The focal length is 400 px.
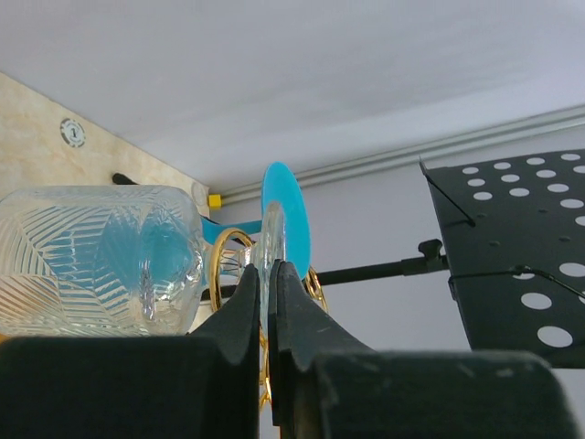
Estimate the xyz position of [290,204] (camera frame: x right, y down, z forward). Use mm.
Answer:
(-2, -10, 251)

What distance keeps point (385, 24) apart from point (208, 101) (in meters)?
0.26

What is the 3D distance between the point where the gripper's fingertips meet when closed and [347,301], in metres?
0.68

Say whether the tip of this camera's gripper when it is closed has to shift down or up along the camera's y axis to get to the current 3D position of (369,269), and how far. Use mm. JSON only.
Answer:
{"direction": "down", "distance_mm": 45}

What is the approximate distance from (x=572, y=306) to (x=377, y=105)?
41.3 cm

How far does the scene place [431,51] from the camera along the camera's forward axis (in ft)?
1.75

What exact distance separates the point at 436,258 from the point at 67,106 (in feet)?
1.72

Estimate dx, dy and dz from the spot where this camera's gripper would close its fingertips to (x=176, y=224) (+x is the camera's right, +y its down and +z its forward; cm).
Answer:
(-3.7, -1.7, 0.0)

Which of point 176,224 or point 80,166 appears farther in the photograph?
point 80,166

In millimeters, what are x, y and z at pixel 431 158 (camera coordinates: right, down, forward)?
(277, -121, 803)

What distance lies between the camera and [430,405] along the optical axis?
0.03m

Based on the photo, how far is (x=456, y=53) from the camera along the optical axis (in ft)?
1.78

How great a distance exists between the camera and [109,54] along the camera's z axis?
1.475 ft

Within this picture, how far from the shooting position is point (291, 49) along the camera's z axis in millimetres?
493

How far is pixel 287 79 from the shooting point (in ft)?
1.80

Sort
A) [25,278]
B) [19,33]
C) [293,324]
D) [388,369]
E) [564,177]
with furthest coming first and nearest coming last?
[564,177], [19,33], [25,278], [293,324], [388,369]

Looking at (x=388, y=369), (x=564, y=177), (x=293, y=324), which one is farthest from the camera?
(x=564, y=177)

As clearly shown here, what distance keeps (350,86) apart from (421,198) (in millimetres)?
315

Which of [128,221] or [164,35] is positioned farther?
[164,35]

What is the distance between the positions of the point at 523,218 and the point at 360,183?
40.1 centimetres

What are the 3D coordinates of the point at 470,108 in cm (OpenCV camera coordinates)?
(30.5, -19.1, 69.2)

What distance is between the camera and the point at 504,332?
1.057 ft

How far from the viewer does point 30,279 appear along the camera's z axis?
0.419 feet

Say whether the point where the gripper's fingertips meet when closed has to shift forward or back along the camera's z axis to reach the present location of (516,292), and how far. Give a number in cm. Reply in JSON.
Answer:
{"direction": "forward", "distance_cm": 21.2}

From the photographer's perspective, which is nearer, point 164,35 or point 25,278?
point 25,278

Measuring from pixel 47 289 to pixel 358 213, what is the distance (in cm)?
73.9

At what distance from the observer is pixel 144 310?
13.6 cm
